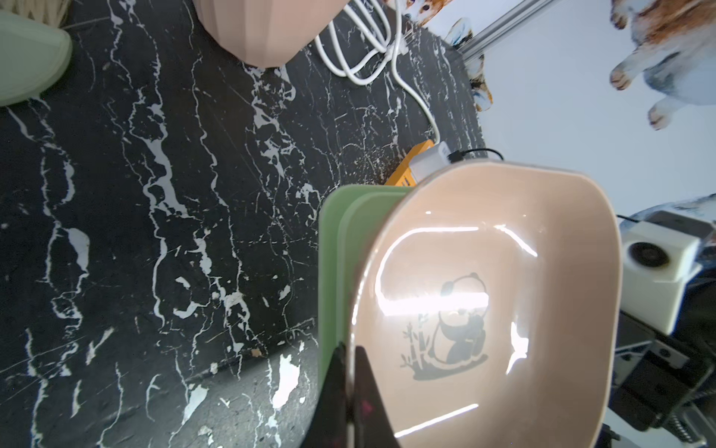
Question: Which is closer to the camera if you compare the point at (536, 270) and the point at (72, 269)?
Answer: the point at (536, 270)

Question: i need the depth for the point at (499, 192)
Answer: 0.123 meters

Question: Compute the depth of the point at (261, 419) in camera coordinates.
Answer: 0.214 meters

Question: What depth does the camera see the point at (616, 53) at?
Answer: 0.506 meters

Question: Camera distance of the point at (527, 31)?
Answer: 0.608 meters

